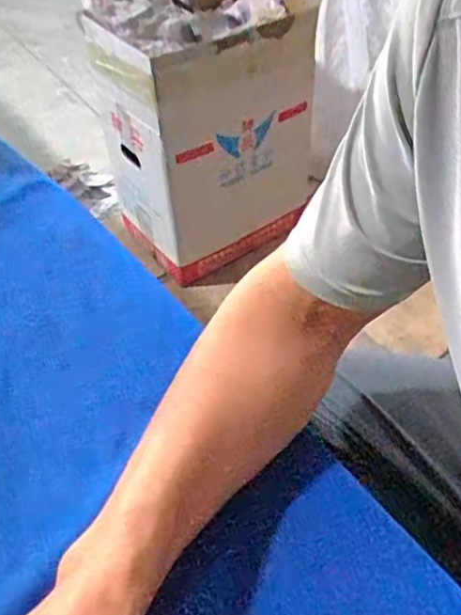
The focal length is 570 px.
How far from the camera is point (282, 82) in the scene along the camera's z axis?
114.2cm

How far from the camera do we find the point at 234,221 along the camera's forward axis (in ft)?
4.289

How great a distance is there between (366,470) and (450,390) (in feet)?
0.367

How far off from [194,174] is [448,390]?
0.739 metres

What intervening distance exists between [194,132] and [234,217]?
279mm

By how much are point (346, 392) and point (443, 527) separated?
0.143 meters

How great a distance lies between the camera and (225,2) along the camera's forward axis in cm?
118.1

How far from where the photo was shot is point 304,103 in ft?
3.988

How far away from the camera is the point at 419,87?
0.261 metres

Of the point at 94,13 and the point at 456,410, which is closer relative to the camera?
the point at 456,410

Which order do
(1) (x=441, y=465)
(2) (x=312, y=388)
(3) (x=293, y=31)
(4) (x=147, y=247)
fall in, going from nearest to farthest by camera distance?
(2) (x=312, y=388), (1) (x=441, y=465), (3) (x=293, y=31), (4) (x=147, y=247)

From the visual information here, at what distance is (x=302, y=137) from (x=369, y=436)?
3.043ft

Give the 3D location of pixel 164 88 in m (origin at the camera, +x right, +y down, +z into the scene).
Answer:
(-0.110, -0.366, 0.960)

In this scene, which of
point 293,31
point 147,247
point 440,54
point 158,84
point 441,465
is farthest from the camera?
point 147,247

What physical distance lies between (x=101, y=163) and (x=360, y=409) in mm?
1515

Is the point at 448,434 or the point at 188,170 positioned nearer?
the point at 448,434

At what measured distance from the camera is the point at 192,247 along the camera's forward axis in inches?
50.28

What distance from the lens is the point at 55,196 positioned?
597 millimetres

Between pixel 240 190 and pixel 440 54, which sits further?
pixel 240 190

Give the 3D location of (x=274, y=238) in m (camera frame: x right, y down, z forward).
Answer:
(0.110, -0.172, 1.426)

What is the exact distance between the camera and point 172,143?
1.050 metres

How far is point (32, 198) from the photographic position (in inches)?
23.21

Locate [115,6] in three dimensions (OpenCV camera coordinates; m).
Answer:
(-0.218, -0.573, 1.091)
